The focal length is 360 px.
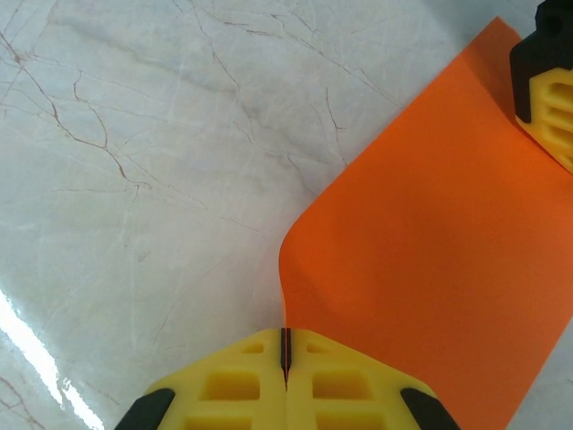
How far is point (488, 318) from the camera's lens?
127 millimetres

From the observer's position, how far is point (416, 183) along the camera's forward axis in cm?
13.1

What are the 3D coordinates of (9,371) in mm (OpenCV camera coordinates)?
(-78, 44, 98)

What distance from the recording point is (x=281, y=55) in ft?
0.440

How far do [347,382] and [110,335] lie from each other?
2.87 inches

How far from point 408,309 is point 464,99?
0.086 meters

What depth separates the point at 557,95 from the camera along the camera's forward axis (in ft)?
0.386

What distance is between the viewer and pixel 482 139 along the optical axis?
14.0cm

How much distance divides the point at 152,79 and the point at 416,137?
98 millimetres

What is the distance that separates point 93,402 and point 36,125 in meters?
0.086

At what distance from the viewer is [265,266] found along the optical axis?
0.118 m

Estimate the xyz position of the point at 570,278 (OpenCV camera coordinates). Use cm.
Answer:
(10.7, 2.4, 13.5)

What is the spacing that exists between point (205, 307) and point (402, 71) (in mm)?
117

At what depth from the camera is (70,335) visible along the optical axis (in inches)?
4.06

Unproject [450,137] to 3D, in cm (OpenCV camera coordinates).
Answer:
(6.3, -3.0, 13.8)

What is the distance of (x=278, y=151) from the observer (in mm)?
127

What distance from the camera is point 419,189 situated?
5.16 inches

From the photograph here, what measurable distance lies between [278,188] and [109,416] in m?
0.086

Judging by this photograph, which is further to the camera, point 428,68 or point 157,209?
point 428,68

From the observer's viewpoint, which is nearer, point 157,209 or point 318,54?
point 157,209
